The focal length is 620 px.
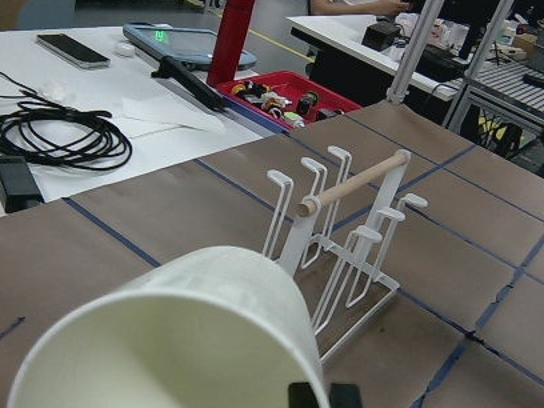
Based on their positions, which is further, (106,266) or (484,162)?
(484,162)

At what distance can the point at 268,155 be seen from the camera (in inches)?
41.03

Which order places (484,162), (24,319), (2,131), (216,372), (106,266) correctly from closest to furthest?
(216,372) < (24,319) < (106,266) < (2,131) < (484,162)

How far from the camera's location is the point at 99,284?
2.141 ft

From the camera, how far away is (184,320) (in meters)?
0.222

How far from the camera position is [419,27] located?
1380mm

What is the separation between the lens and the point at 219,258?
8.05 inches

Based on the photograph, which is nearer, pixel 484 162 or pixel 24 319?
pixel 24 319

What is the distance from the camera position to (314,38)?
7.345 feet

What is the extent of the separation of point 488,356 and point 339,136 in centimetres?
57.8

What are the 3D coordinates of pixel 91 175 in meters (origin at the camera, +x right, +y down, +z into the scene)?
(-0.282, -0.045, 0.972)

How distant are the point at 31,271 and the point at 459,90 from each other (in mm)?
1640

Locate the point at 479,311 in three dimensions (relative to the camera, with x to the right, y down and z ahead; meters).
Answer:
(0.275, 0.143, 0.817)

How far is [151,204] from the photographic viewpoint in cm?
81.1

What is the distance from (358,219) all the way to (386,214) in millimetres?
298

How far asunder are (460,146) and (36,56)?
930 millimetres

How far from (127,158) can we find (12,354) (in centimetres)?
54.2

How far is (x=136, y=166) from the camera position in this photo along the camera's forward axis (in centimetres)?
103.6

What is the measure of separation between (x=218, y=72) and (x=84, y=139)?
1.546 feet

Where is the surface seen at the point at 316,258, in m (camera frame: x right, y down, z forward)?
(0.058, 0.070, 0.805)

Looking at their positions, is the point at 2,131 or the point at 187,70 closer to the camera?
the point at 2,131

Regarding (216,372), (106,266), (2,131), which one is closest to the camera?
(216,372)

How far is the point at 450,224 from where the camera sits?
101.5 centimetres
